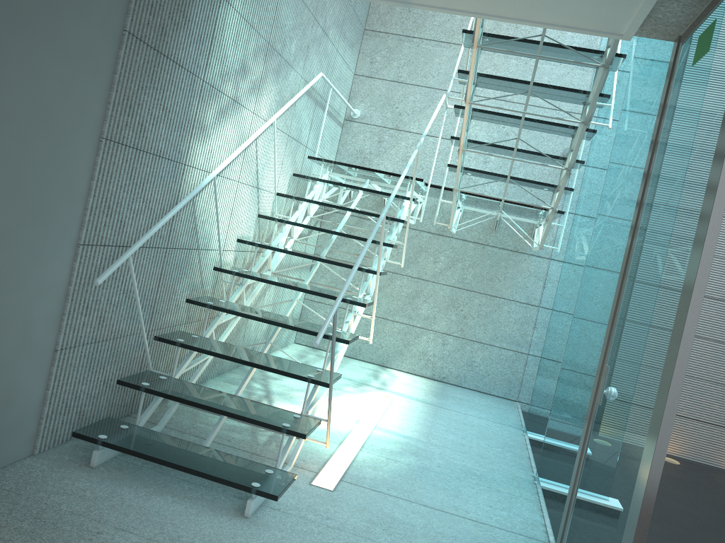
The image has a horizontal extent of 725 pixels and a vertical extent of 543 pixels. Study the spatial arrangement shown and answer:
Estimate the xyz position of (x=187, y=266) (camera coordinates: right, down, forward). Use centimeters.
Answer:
(-90, 9, 321)

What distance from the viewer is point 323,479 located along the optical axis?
2716mm

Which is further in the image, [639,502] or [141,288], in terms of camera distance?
[141,288]

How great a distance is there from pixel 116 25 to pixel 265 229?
2064 millimetres

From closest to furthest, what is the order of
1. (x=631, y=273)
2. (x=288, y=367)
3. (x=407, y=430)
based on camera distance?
1. (x=631, y=273)
2. (x=288, y=367)
3. (x=407, y=430)

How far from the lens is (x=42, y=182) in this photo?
81.8 inches

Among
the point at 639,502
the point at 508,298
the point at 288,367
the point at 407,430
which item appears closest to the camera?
the point at 639,502

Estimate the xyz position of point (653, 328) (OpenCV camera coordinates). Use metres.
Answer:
(0.84, 0.23, 1.82)

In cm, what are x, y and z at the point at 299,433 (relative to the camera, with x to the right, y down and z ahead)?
(-24, 72, 244)

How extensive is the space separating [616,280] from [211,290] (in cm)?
216

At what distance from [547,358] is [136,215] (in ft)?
8.50

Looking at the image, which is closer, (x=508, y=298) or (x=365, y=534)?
(x=365, y=534)

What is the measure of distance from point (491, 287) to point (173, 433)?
10.2 ft

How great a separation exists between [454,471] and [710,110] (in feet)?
7.07

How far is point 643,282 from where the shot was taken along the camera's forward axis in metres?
2.04

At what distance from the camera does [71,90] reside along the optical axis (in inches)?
83.4

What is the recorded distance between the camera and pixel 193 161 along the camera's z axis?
3.04 meters

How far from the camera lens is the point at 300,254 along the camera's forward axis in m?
3.42

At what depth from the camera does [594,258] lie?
10.1ft

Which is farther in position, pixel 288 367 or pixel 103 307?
pixel 288 367

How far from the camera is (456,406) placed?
458 cm

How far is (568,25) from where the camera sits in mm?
2337

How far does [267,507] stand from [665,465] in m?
3.33
